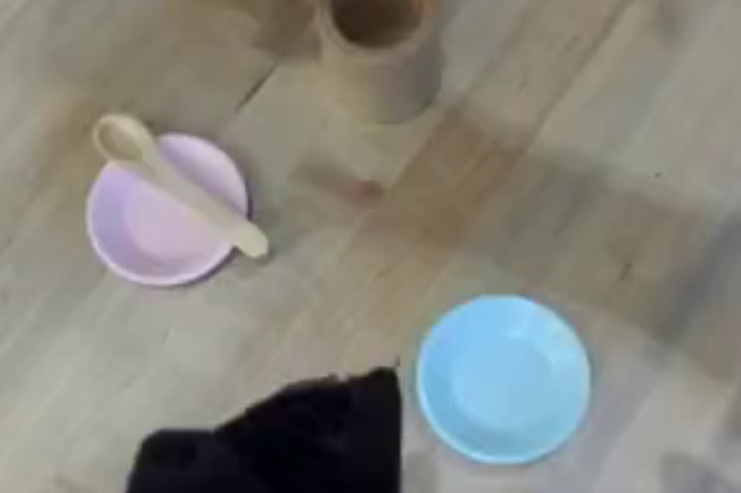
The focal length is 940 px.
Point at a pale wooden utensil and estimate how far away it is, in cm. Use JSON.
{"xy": [127, 143], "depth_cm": 46.7}
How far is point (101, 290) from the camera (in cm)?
46.3
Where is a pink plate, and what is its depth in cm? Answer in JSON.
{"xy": [161, 249], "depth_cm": 46.3}
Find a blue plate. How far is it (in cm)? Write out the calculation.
Position in the image: (504, 357)
Endpoints: (419, 380), (589, 380)
Size in pixels = 589 - 419 = 170 px
Real size ≈ 7.8 cm
Depth = focal length · real size / size in pixels = 940 · 7.8 / 170 = 43.1 cm
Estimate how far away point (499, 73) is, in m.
0.486
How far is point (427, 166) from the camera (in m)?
0.473
